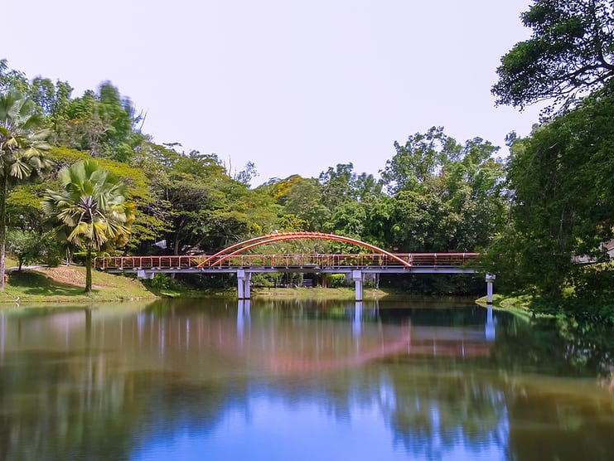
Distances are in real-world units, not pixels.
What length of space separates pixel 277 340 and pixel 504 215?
336 inches

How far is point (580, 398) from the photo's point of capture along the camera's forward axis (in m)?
9.70

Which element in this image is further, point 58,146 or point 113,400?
point 58,146

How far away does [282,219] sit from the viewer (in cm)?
5102

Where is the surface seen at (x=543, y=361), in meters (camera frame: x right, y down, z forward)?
(5.40, 2.97, 13.49)

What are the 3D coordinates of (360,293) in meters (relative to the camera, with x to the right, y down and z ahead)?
(3.47, 4.09, 38.17)

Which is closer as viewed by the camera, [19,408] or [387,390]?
[19,408]

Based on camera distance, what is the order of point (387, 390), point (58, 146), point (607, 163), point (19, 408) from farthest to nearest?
point (58, 146)
point (607, 163)
point (387, 390)
point (19, 408)

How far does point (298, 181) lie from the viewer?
75809 mm

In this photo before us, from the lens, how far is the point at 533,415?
28.1 ft

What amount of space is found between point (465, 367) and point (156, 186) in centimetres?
3388

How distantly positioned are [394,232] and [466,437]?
1516 inches

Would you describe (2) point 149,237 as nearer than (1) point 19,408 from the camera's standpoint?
No

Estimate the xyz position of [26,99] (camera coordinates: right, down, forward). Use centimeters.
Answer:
(-1335, -624, 2805)

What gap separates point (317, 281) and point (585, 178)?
125ft

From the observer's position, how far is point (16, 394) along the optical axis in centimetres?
943

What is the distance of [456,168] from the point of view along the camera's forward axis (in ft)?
150

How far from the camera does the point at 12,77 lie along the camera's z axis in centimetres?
3806

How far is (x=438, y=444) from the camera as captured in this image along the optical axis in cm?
741

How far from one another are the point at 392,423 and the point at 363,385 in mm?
2329

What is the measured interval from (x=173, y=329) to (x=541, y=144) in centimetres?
1250

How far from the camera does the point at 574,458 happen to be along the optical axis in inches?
265

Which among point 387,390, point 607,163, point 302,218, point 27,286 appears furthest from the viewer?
point 302,218
